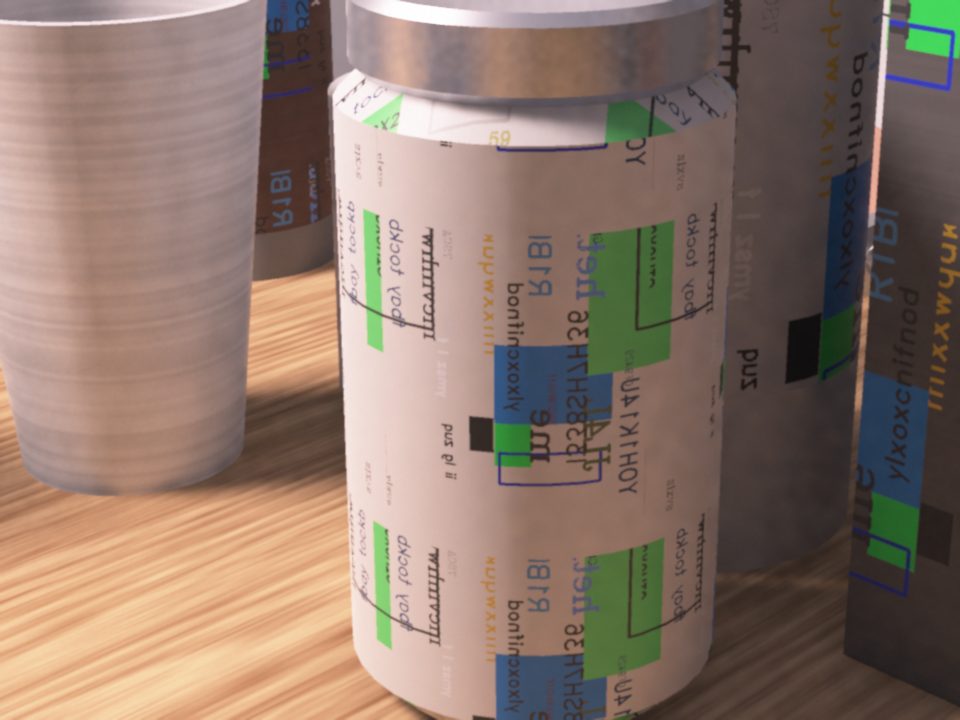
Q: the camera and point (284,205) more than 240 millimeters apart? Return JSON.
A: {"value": true}
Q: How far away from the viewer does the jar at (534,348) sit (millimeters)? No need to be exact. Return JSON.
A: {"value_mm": 310}
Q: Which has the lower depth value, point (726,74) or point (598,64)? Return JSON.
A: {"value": "point (598,64)"}
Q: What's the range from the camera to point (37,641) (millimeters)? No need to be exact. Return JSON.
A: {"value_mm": 378}
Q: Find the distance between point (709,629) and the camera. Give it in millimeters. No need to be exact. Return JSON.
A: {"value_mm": 356}
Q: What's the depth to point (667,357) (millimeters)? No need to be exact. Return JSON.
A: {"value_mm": 319}
